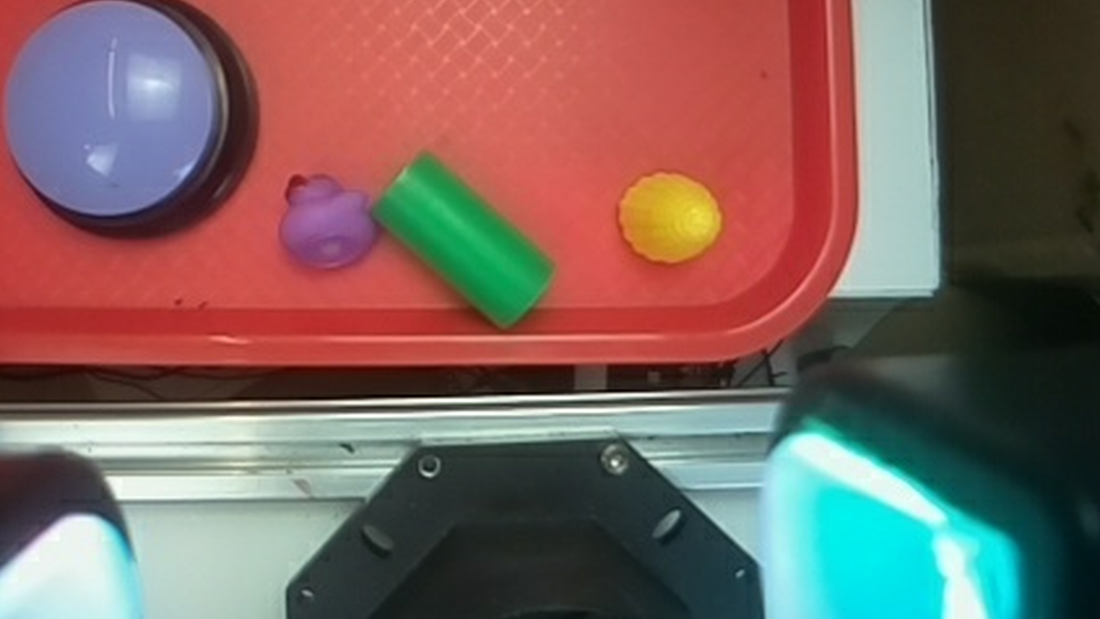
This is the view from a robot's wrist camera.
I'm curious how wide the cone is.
Somewhere near 1.4 in.
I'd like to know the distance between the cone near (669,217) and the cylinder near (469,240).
~2.7 in
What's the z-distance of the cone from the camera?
Around 11.5 in.
